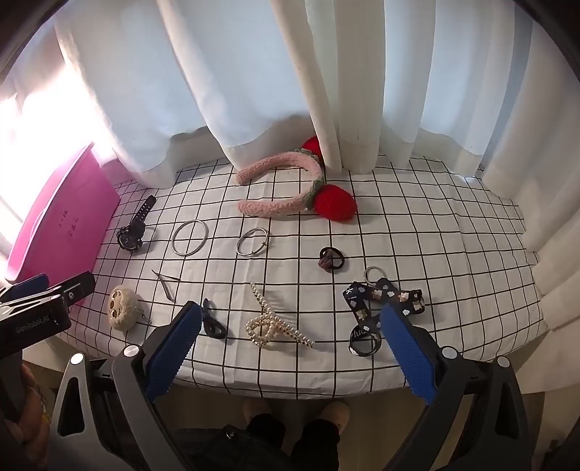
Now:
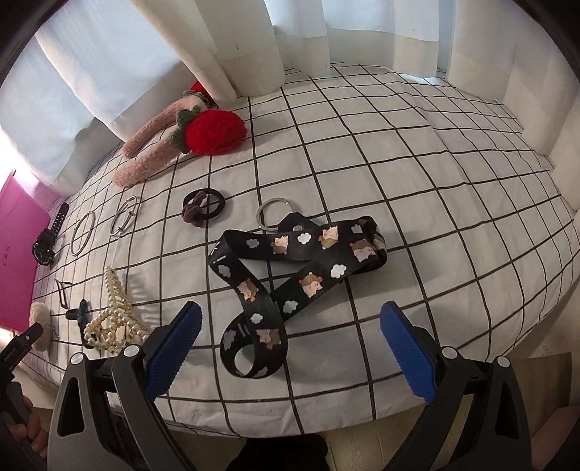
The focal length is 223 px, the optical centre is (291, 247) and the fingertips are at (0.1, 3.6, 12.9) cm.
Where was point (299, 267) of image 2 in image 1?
[383, 306]
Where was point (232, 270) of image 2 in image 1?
[357, 304]
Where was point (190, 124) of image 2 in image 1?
[321, 193]
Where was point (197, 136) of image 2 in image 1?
[326, 205]
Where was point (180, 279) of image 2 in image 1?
[313, 301]
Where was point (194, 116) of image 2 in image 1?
[323, 186]
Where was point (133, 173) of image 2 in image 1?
[266, 211]
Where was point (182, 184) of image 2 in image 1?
[309, 235]
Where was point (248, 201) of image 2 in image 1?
[358, 263]
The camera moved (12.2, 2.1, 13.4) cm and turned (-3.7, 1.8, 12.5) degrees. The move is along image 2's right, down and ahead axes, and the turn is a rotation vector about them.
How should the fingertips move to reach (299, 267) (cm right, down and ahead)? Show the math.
Same point in image 1: (383, 306)
Lens distortion: too large to triangulate
Depth by eye: about 14.6 cm
Right of the camera = (x - centre x) * depth / focal length = (299 - 291) * 14.6 / 223 = 0.5 cm
Down from the camera = (y - centre y) * depth / focal length = (267 - 247) * 14.6 / 223 = 1.3 cm
From the fingertips = (right, down, depth) - fingertips = (0.5, 1.3, 14.6) - (0.1, 3.6, 12.9) = (0.4, -2.3, 1.7) cm
Between the fingers? no
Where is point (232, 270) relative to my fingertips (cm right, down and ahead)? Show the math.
Same point in image 1: (357, 304)
Lens distortion: small
Without the rotation = (357, 304) rotated by (3.7, -1.8, -12.5) degrees = (358, 274)
Parallax in x = 358 - 232 = 126 px
Pixels from centre = 358 - 291 = 67 px
Depth = (focal length * move right - pixels from centre * move ahead) / parallax = (223 * 12.2 - 67 * 13.4) / 126 = (2720.6 - 897.8) / 126 = 1822.8 / 126 = 14.5 cm
Right of the camera = (x - centre x) * depth / focal length = (232 - 291) * 14.5 / 223 = -3.8 cm
Down from the camera = (y - centre y) * depth / focal length = (270 - 247) * 14.5 / 223 = 1.5 cm
From the fingertips = (right, down, depth) - fingertips = (-3.8, 1.5, 14.5) - (0.1, 3.6, 12.9) = (-3.9, -2.1, 1.6) cm
Between the fingers? no
